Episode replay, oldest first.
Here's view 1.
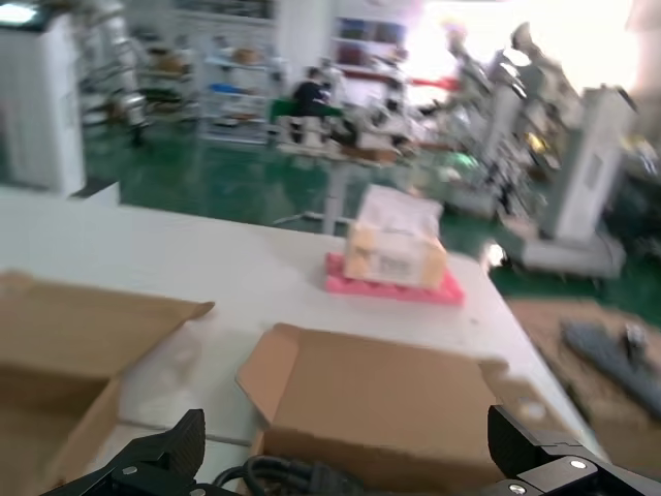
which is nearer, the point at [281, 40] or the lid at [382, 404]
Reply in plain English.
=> Going with the lid at [382, 404].
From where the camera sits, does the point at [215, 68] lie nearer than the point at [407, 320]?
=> no
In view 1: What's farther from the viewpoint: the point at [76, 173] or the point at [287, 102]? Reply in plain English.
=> The point at [287, 102] is the farther one.
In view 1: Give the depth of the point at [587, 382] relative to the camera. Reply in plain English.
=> Looks like 3.6 ft.
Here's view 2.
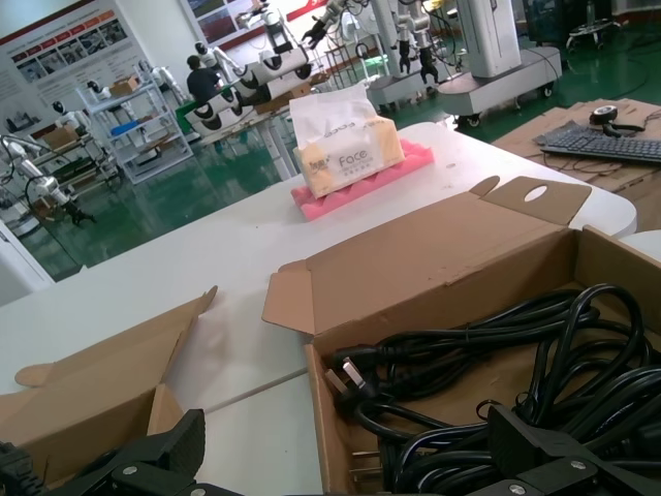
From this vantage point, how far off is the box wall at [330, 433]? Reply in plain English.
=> Approximately 0.8 ft.
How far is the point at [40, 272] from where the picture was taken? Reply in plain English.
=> Around 7.2 ft.
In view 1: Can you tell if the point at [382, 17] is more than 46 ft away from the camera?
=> no
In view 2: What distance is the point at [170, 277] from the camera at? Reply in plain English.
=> Maybe 2.2 ft.
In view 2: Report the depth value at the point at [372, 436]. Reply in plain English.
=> 1.0 ft or so.
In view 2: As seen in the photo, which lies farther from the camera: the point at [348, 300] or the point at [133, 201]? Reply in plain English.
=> The point at [133, 201] is the more distant one.
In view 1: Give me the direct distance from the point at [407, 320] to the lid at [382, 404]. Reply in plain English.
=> My estimate is 0.7 ft.
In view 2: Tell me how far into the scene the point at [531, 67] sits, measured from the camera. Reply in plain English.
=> Approximately 6.7 ft.
